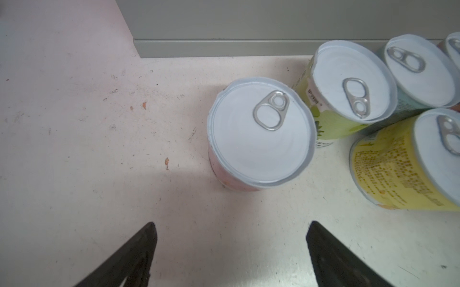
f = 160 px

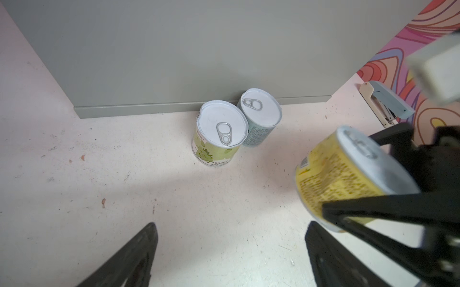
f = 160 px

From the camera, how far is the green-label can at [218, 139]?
roughly 8.3 inches
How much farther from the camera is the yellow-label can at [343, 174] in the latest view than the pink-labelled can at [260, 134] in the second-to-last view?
0.9 inches
